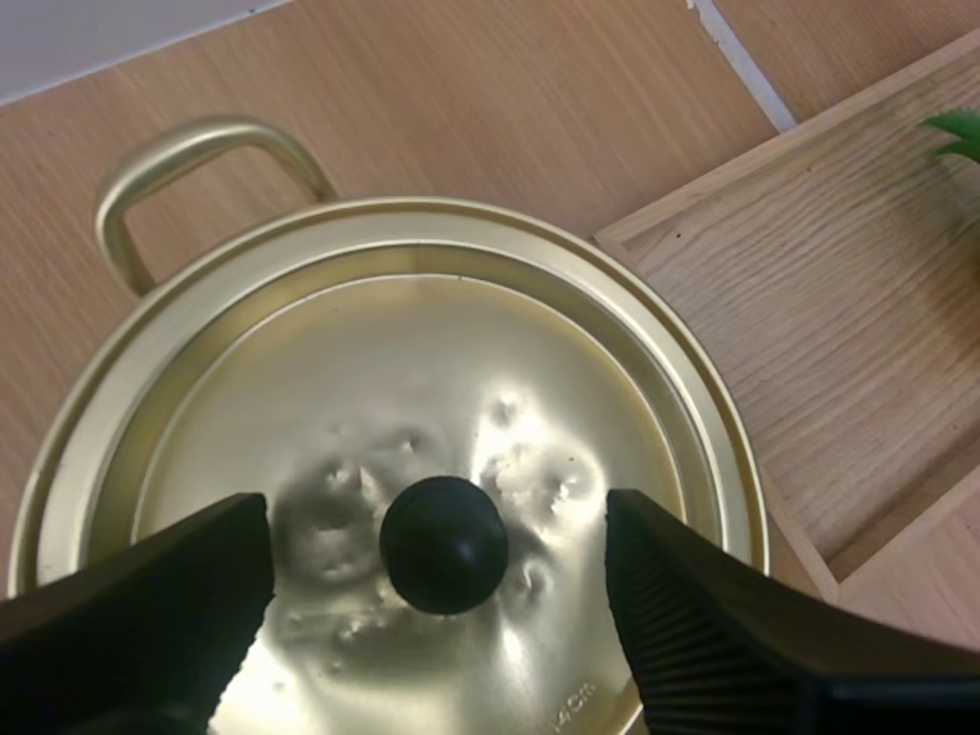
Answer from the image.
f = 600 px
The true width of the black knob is 25 mm.
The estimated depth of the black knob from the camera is 112 mm.
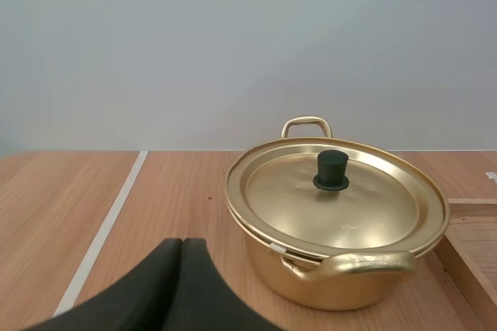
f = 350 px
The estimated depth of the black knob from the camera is 260 mm.
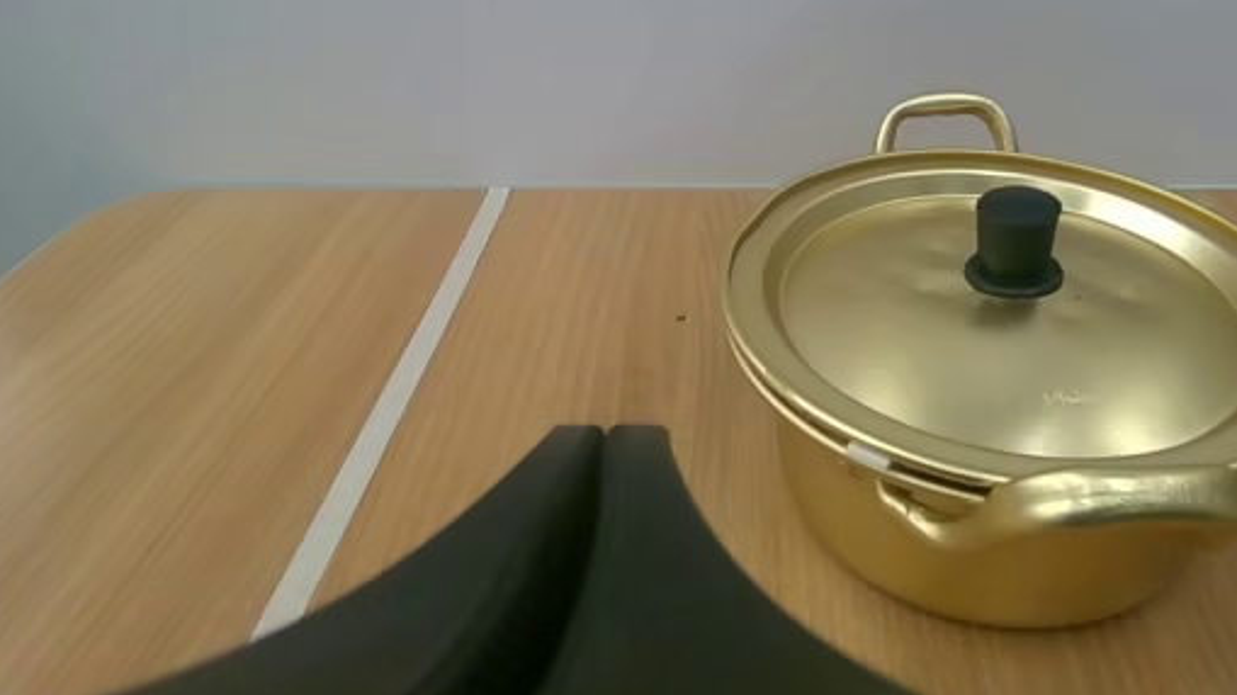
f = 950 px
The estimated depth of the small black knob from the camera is 260 mm.
